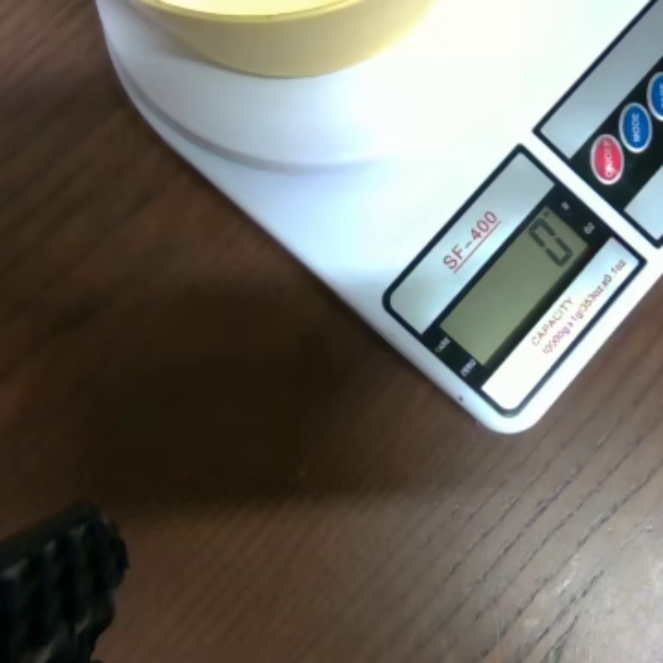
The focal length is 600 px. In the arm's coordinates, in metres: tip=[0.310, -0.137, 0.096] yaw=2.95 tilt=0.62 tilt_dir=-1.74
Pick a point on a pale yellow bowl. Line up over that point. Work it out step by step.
Pale yellow bowl: pixel (273, 37)
Where the gripper would land: (408, 484)
Error right in the image ≈ -0.031 m
Error up in the image ≈ 0.106 m
Image right, in the arm's axes = (cos(yaw), sin(yaw)) = (cos(2.95), sin(2.95)) = (-0.982, 0.190)
Image up, in the arm's axes = (-sin(yaw), cos(yaw)) = (-0.190, -0.982)
Move = error right × image right + error up × image up = -0.031 × (-0.982, 0.190) + 0.106 × (-0.190, -0.982) = (0.010, -0.110) m
Target = tip + move = (0.310, -0.137) + (0.010, -0.110) = (0.320, -0.247) m
Length of the move = √(0.010² + (-0.110)²) = 0.110 m
Lined up before the move (within 0.02 m)? 0.110 ≥ 0.02, so no
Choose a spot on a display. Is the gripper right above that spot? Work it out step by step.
Display: pixel (538, 260)
Where the gripper would land: (408, 484)
Error right in the image ≈ 0.040 m
Error up in the image ≈ 0.070 m
Image right, in the arm's axes = (cos(yaw), sin(yaw)) = (cos(2.95), sin(2.95)) = (-0.982, 0.190)
Image up, in the arm's axes = (-sin(yaw), cos(yaw)) = (-0.190, -0.982)
Move = error right × image right + error up × image up = 0.040 × (-0.982, 0.190) + 0.070 × (-0.190, -0.982) = (-0.053, -0.061) m
Target = tip + move = (0.310, -0.137) + (-0.053, -0.061) = (0.257, -0.198) m
Length of the move = √((-0.053)² + (-0.061)²) = 0.081 m
Lined up (within 0.02 m)? 0.081 ≥ 0.02, so no
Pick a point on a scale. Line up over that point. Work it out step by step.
Scale: pixel (488, 175)
Where the gripper would land: (408, 484)
Error right in the image ≈ 0.025 m
Error up in the image ≈ 0.097 m
Image right, in the arm's axes = (cos(yaw), sin(yaw)) = (cos(2.95), sin(2.95)) = (-0.982, 0.190)
Image up, in the arm's axes = (-sin(yaw), cos(yaw)) = (-0.190, -0.982)
Move = error right × image right + error up × image up = 0.025 × (-0.982, 0.190) + 0.097 × (-0.190, -0.982) = (-0.043, -0.091) m
Target = tip + move = (0.310, -0.137) + (-0.043, -0.091) = (0.267, -0.228) m
Length of the move = √((-0.043)² + (-0.091)²) = 0.101 m
Lined up before the move (within 0.02 m)? 0.101 ≥ 0.02, so no
